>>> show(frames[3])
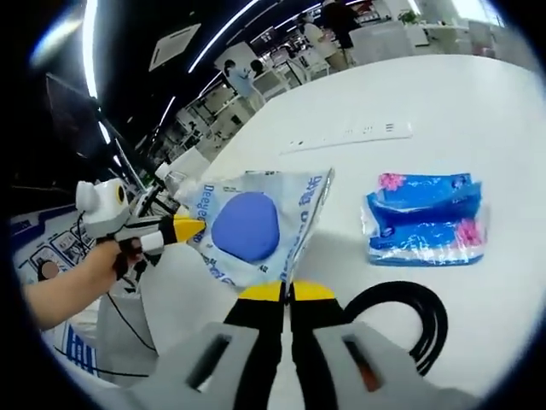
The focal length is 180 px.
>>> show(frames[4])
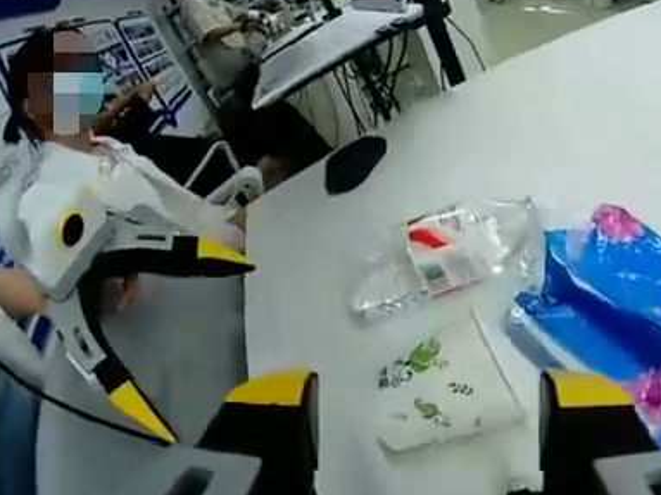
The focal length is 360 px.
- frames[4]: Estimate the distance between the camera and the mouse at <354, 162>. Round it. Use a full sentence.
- The distance between the lens and the mouse at <354, 162> is 18 inches.
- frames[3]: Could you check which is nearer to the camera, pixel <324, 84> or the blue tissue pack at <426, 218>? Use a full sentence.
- In the depth comparison of pixel <324, 84> and the blue tissue pack at <426, 218>, the closer one is the blue tissue pack at <426, 218>.
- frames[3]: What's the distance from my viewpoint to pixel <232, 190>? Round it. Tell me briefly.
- The z-distance from the camera to pixel <232, 190> is 9 inches.
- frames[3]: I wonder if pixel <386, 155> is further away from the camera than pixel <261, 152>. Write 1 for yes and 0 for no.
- 0
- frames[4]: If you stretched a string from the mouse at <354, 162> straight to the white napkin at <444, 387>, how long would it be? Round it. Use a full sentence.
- From the mouse at <354, 162> to the white napkin at <444, 387> it is 14 inches.
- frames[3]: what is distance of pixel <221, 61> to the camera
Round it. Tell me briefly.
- The picture puts pixel <221, 61> at a depth of 153 inches.
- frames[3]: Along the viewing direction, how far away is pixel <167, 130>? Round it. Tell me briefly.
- The range from the camera to pixel <167, 130> is 173 inches.
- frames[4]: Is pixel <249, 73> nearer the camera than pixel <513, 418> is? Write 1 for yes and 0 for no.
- 0
